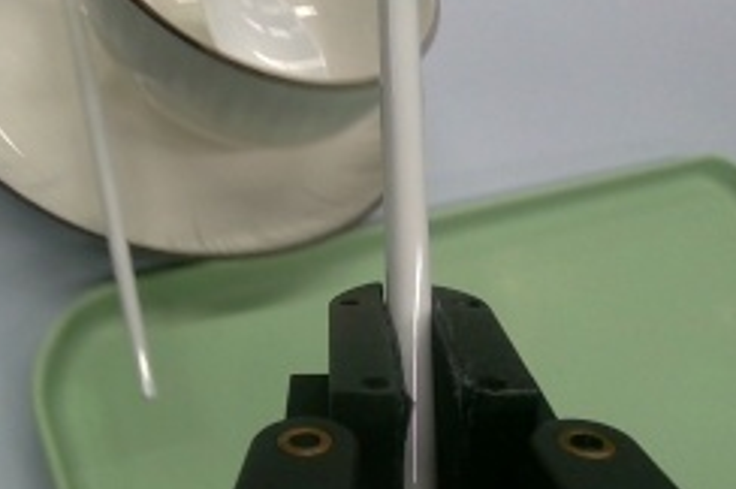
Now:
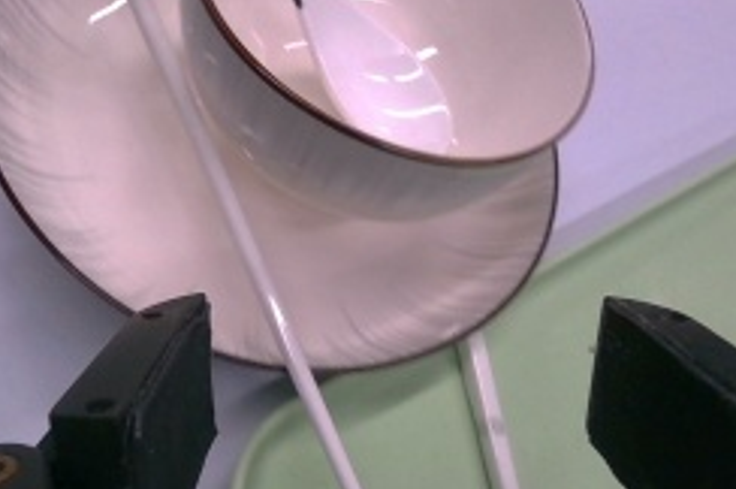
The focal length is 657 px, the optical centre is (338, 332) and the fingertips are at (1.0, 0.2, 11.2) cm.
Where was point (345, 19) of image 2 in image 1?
out of view
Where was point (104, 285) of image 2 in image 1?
out of view
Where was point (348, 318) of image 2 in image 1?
[194, 225]
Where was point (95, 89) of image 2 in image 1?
[9, 1]
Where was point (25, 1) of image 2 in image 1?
out of view
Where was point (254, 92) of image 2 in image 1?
[128, 13]
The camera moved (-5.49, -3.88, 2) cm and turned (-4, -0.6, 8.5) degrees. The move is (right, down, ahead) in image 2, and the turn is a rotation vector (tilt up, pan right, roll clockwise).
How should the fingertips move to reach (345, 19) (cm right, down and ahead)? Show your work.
In image 1: out of view, so can't triangulate
Estimated depth ≈ 19.7 cm
Right of the camera = (x − centre x) × depth / focal length = (345 − 338) × 19.7 / 657 = 0.2 cm
Down from the camera = (y − centre y) × depth / focal length = (19 − 332) × 19.7 / 657 = -9.4 cm
From the fingertips = (right, down, depth) − fingertips = (0.2, -9.4, 19.7) − (1.0, 0.2, 11.2) = (-0.8, -9.6, 8.5) cm
Between the fingers? no
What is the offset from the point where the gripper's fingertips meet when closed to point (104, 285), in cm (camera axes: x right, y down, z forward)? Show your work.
In image 1: out of view, so can't triangulate
Estimated depth ≈ 16.2 cm
Right of the camera = (x − centre x) × depth / focal length = (104 − 338) × 16.2 / 657 = -5.8 cm
Down from the camera = (y − centre y) × depth / focal length = (285 − 332) × 16.2 / 657 = -1.2 cm
From the fingertips = (right, down, depth) − fingertips = (-5.8, -1.2, 16.2) − (1.0, 0.2, 11.2) = (-6.8, -1.4, 5.0) cm
Between the fingers? no
